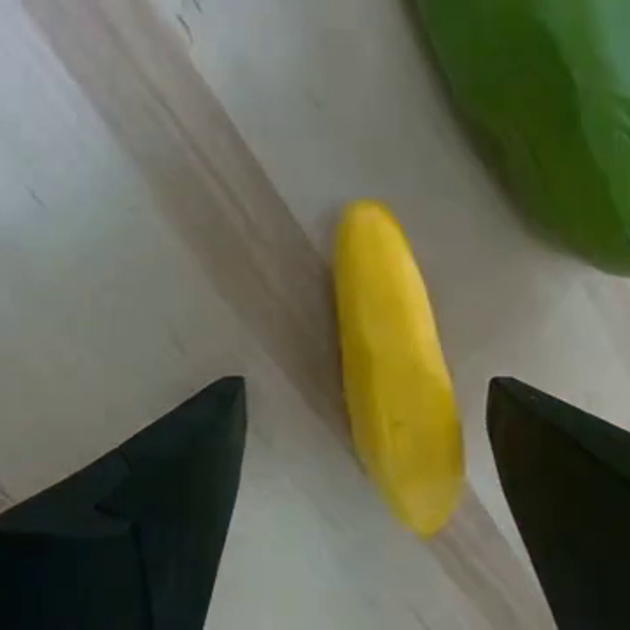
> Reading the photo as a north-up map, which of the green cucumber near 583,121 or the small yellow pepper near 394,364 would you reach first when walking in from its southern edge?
the small yellow pepper
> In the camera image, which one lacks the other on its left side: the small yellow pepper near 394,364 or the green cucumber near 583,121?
the small yellow pepper
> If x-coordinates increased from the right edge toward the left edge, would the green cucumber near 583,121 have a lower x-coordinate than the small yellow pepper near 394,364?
yes
